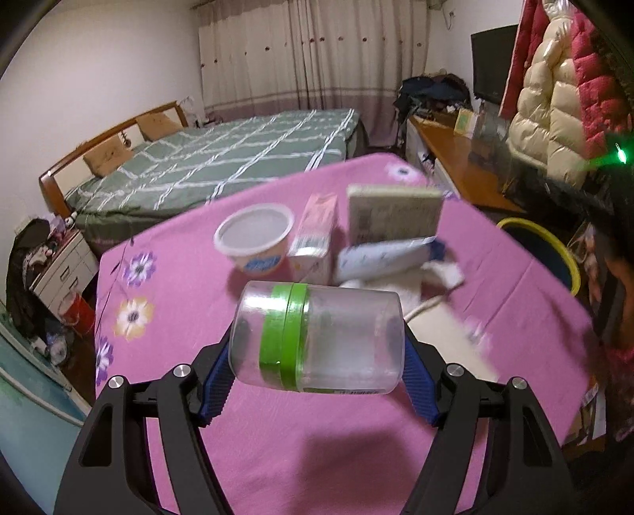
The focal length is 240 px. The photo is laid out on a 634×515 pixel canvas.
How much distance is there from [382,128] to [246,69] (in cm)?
190.5

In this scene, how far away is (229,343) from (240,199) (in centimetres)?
34.5

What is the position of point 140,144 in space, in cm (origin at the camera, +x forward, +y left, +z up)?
(172.7, 170.4, 114.3)

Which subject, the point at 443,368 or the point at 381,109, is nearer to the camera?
the point at 443,368

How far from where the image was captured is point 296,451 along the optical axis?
0.473 feet

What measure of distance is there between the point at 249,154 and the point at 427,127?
4.236 feet

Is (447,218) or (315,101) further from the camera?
(315,101)

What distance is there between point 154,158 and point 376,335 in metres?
2.16

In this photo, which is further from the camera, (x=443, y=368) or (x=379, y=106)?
(x=379, y=106)

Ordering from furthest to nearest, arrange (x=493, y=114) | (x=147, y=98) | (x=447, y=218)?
(x=147, y=98)
(x=493, y=114)
(x=447, y=218)

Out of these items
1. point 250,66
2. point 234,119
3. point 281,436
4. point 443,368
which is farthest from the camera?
point 234,119

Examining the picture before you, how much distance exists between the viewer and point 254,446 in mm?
148

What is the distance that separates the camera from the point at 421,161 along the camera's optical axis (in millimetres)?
1486

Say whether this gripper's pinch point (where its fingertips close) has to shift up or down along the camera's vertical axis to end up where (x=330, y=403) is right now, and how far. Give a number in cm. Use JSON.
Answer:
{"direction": "down", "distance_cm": 8.0}

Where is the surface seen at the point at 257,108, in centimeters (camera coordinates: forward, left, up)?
(266.9, 74.7, 198.7)

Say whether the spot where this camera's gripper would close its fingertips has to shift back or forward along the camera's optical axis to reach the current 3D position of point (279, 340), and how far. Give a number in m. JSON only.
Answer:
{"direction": "back", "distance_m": 0.043}

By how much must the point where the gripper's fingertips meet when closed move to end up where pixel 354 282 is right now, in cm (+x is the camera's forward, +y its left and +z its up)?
(12.2, -4.2, 1.3)

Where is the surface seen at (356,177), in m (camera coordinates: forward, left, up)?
(0.430, -0.077, 0.156)

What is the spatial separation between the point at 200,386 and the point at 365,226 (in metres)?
0.26

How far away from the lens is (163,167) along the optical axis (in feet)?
4.47

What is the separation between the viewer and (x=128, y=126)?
5.197ft

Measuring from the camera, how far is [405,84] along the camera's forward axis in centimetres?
195.0

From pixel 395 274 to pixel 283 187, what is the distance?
0.26 meters

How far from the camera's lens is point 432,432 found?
141mm

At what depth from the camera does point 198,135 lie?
6.450ft

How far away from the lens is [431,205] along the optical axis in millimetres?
264

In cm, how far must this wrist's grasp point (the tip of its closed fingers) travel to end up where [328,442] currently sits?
10.6
